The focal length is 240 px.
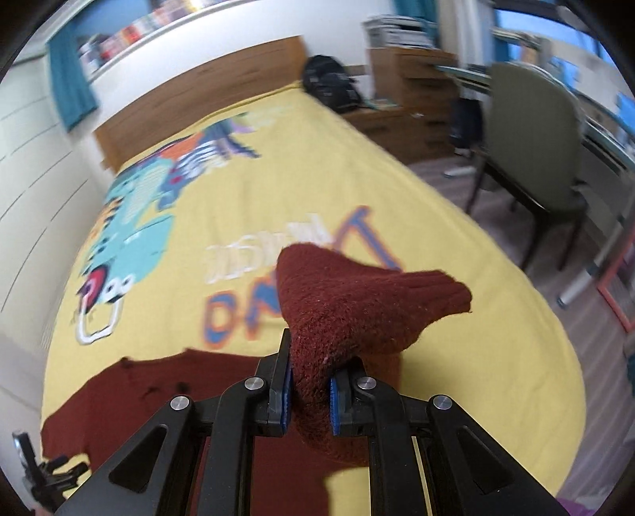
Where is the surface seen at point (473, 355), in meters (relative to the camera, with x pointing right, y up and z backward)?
(0.226, -0.117, -0.279)

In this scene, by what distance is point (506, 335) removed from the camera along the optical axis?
10.98 inches

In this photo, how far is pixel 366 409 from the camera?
0.223 feet

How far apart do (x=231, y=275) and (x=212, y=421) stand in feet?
1.393

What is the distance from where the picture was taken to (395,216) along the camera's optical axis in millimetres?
480

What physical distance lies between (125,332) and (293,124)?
103.9 cm

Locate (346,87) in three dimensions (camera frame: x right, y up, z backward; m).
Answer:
(0.203, 1.106, -1.157)

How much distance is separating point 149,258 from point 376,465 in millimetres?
719

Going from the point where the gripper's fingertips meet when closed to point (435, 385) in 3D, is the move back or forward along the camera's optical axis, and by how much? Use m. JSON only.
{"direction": "forward", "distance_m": 0.140}

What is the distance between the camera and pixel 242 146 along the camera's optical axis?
0.932m

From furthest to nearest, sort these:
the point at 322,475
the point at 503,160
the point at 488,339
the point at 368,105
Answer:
the point at 368,105 → the point at 503,160 → the point at 488,339 → the point at 322,475

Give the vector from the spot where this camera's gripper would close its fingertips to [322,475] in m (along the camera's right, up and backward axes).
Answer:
(0.011, -0.207, -0.092)

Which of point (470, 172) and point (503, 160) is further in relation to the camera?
point (470, 172)

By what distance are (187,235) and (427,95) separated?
1569 millimetres

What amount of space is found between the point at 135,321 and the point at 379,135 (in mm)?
1565

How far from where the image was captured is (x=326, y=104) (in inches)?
47.19

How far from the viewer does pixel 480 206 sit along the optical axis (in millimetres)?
1175

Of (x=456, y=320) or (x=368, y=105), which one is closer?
(x=456, y=320)

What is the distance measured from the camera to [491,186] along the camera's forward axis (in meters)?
1.237

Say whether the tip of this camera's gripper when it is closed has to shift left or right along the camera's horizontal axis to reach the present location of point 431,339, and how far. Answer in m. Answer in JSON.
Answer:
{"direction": "right", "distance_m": 0.167}

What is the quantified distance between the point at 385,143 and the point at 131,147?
1.741 meters

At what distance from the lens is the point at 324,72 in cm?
111.5

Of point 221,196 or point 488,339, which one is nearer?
point 488,339

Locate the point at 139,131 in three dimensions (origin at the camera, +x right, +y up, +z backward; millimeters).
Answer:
(-1155, 937, -1138)

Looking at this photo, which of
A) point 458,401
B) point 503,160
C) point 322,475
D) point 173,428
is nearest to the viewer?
point 173,428

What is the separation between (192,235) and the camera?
589 mm

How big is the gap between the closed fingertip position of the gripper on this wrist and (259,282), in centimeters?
32.4
